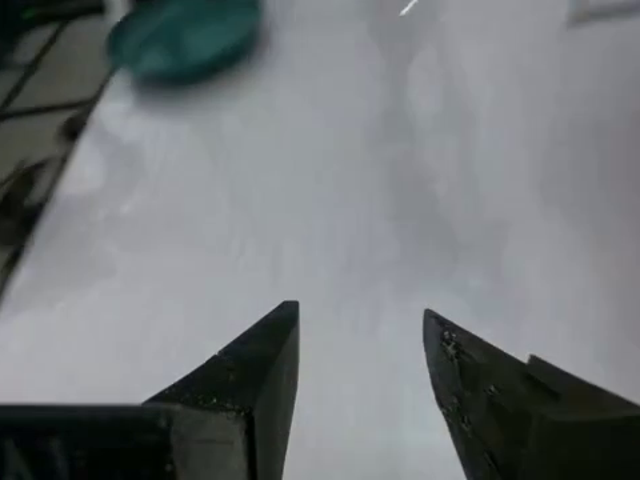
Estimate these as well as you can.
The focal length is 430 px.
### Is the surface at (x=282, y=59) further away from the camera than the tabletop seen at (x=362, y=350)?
yes

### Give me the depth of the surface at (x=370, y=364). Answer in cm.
approximately 26.6 centimetres

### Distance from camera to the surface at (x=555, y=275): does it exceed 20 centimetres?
yes

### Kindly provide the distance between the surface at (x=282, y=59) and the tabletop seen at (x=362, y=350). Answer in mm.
approximately 345 millimetres

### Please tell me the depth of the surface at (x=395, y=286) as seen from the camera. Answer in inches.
approximately 11.6 inches

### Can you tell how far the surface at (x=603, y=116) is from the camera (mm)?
approximately 346 millimetres

